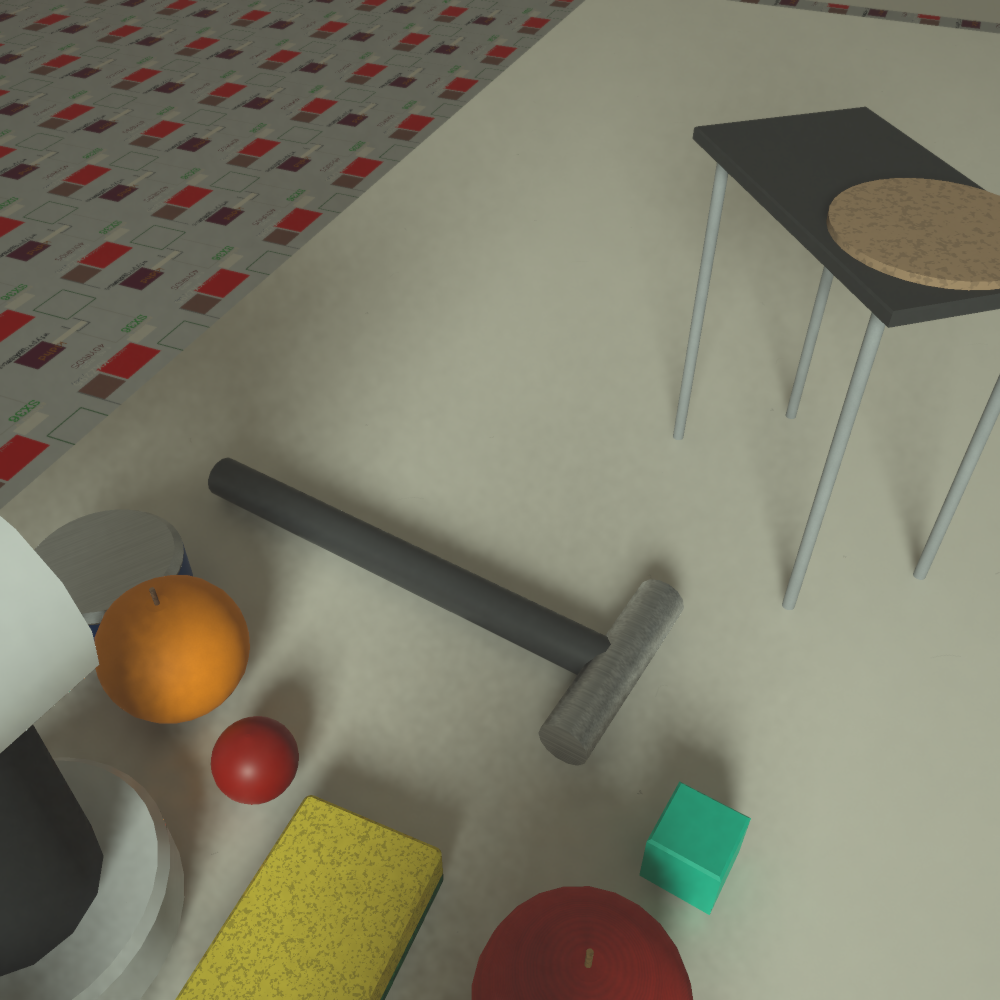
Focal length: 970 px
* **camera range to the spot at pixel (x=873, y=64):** 1169 millimeters
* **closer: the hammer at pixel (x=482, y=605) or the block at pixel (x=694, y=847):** the block
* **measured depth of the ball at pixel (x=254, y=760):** 431 millimeters
